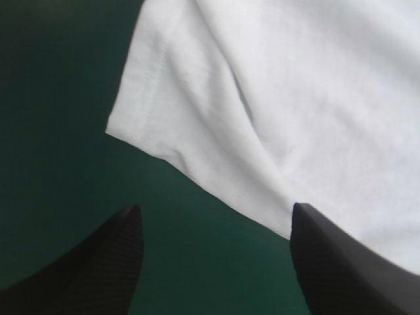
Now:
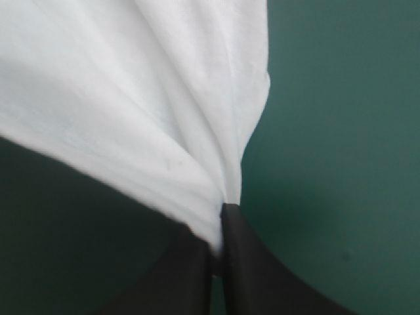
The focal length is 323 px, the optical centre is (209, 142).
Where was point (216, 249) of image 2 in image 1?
on the gripper
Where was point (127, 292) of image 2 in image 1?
on the gripper
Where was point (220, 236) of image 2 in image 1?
on the gripper
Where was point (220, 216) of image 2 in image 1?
on the gripper
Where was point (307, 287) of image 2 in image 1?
on the gripper
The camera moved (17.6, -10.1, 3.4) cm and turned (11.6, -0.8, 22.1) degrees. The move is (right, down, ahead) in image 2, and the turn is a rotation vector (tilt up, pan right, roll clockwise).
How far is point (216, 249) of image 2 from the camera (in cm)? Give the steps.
Same point in image 1: it moves with the camera, so can't triangulate
Estimated depth ≈ 10.8 cm
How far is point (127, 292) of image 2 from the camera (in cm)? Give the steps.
Same point in image 1: it moves with the camera, so can't triangulate
Estimated depth ≈ 6.8 cm
